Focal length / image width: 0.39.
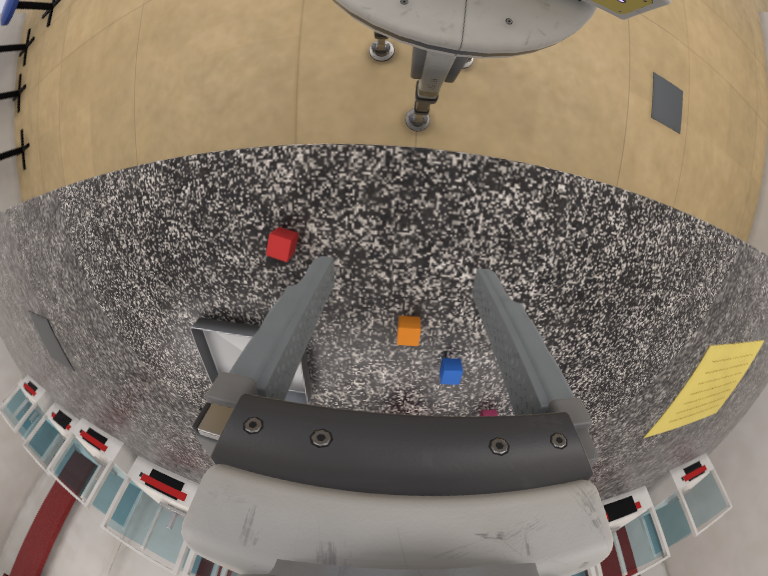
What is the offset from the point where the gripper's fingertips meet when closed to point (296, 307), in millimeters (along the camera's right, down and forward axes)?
(-47, 15, -53)

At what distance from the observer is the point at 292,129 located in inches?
42.44

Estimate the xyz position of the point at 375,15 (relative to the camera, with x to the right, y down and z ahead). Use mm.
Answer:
(-8, -254, 193)

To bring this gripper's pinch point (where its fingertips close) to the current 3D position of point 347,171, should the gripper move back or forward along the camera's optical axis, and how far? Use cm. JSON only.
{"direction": "forward", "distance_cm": 18.5}

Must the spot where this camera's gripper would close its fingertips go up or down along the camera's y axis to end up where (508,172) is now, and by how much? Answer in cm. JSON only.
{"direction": "up", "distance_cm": 14.1}

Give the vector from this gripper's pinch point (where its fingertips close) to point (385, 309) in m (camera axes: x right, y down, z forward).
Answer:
(-0.010, 0.040, 0.279)

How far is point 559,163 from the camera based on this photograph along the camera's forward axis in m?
1.058

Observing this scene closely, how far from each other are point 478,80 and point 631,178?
2.936ft

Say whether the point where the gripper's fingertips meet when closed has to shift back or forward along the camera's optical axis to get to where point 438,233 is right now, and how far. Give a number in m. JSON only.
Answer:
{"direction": "forward", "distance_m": 0.217}

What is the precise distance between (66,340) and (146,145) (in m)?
1.068

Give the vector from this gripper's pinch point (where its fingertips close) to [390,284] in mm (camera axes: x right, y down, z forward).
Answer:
(-2, 2, 258)

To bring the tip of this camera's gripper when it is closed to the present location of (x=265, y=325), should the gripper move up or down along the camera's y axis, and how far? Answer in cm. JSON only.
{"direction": "down", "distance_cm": 2.1}

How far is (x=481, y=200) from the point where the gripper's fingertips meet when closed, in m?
0.247

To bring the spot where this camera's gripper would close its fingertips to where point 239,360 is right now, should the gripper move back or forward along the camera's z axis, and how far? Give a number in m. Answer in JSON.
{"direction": "back", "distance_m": 0.083}

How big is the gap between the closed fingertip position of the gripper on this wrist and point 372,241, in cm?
23.7

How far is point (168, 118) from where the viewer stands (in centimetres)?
103.0

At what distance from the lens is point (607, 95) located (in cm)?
86.3

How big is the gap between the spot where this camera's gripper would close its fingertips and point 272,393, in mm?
105

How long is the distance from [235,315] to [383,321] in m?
0.261

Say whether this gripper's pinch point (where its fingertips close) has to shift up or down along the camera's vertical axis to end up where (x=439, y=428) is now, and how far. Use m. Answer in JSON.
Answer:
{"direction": "down", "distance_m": 0.037}
